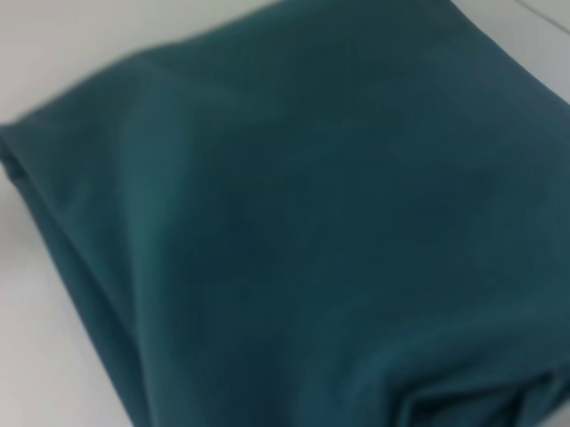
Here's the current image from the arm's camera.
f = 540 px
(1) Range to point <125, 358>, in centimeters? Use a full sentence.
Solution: Looking through the camera, point <125, 358> is about 24.3 centimeters away.
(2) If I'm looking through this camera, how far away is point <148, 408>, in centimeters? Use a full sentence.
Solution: Point <148, 408> has a depth from the camera of 23.1 centimeters.
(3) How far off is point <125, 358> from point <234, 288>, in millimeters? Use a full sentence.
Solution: Point <234, 288> and point <125, 358> are 57 millimeters apart.
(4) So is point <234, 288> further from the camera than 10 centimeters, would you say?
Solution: yes
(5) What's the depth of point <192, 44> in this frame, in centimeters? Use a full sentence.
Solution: Along the camera's viewing axis, point <192, 44> is 34.9 centimeters out.
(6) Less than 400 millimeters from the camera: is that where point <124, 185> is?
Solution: yes
